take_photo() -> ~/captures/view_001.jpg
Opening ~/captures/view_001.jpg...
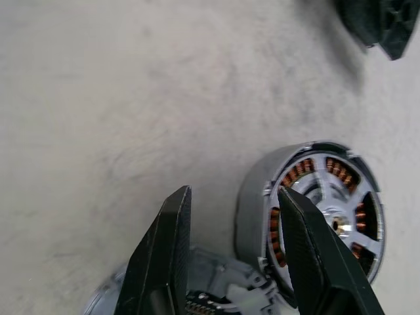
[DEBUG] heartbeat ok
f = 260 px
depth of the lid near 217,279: 11.1 centimetres
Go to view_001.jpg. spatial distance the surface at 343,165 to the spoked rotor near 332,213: 2.5 centimetres
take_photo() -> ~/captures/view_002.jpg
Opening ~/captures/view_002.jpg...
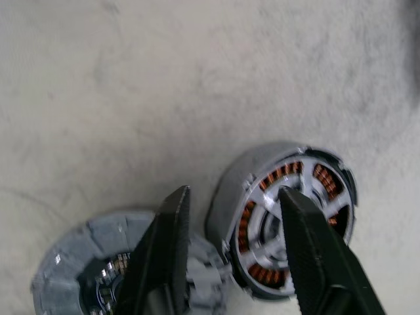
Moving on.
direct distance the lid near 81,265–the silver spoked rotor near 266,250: 8.9 centimetres
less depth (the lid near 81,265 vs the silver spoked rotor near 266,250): the lid
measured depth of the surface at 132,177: 12.8 centimetres
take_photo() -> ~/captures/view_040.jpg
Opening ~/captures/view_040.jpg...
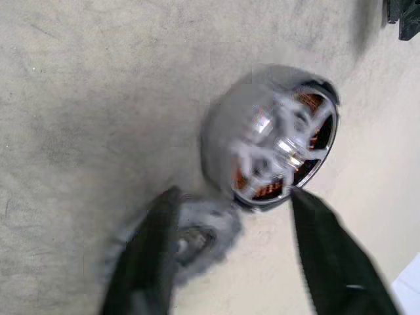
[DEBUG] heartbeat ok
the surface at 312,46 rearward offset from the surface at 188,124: 3.1 centimetres
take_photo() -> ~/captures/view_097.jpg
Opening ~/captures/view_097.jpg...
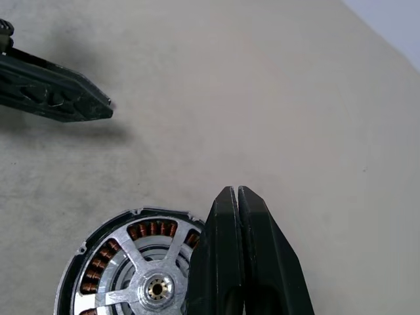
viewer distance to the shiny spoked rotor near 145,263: 13.3 centimetres
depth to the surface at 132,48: 28.3 centimetres
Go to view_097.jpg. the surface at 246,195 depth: 8.8 centimetres
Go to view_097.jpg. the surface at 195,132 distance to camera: 23.5 centimetres
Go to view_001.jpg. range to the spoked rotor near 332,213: 12.4 centimetres
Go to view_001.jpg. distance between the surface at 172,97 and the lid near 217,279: 9.0 centimetres
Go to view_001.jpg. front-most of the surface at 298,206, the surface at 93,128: the surface at 298,206
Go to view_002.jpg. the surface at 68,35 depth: 10.9 centimetres
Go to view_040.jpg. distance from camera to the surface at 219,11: 12.7 centimetres
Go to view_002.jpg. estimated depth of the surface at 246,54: 14.2 centimetres
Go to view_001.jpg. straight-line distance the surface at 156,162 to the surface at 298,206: 7.1 centimetres
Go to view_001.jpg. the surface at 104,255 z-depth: 11.3 centimetres
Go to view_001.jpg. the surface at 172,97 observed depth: 13.5 centimetres
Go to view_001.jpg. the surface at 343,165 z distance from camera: 13.0 centimetres
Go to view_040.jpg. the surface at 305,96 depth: 11.5 centimetres
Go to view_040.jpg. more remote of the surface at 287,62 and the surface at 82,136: the surface at 287,62
